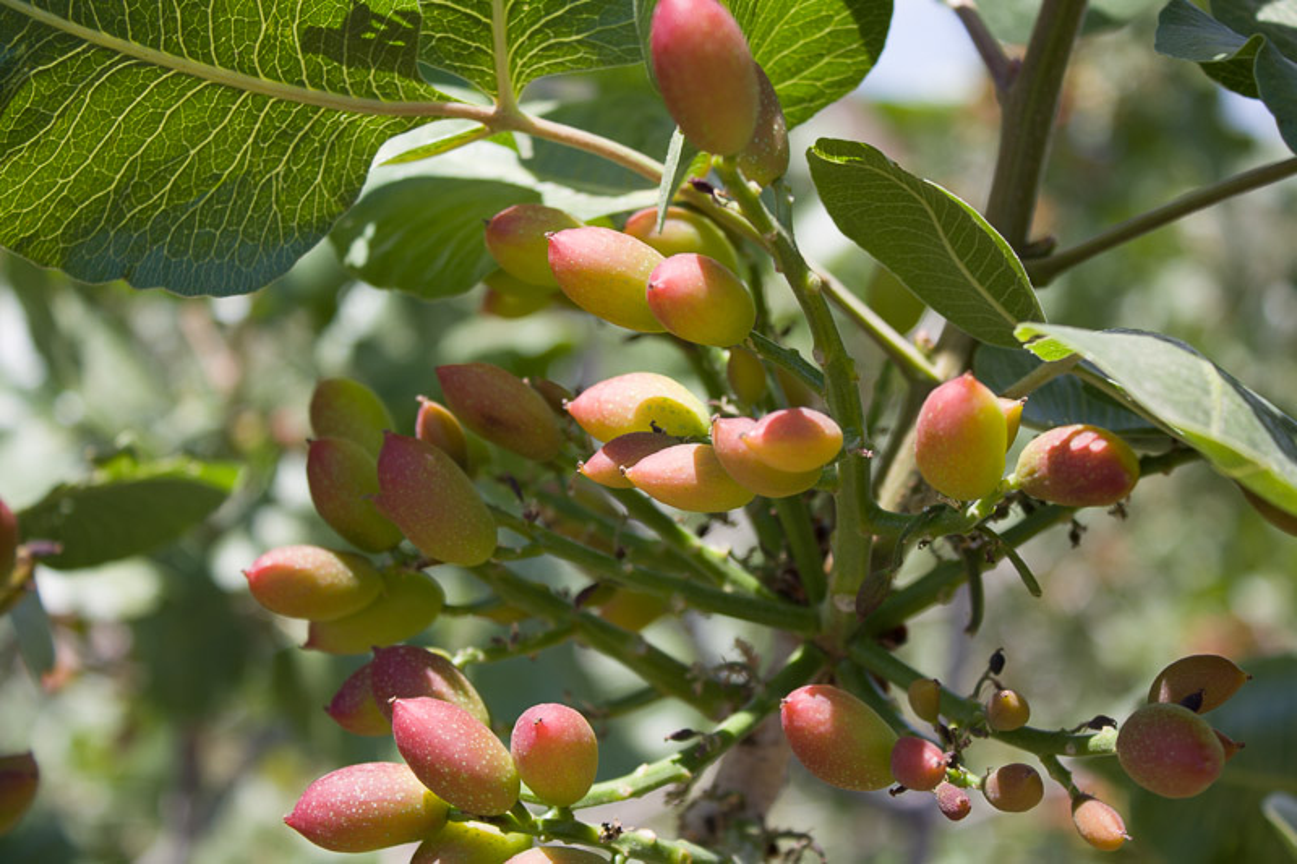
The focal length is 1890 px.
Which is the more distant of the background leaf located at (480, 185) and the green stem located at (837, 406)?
The background leaf is further.
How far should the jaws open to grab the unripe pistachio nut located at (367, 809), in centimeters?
I'd put it at 1.1 cm.
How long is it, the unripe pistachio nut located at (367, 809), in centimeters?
2.0 cm or so.
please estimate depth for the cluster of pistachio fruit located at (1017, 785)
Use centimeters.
Around 23.2 cm.
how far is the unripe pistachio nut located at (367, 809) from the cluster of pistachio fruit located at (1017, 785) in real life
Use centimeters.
Estimated: 8.0 cm.
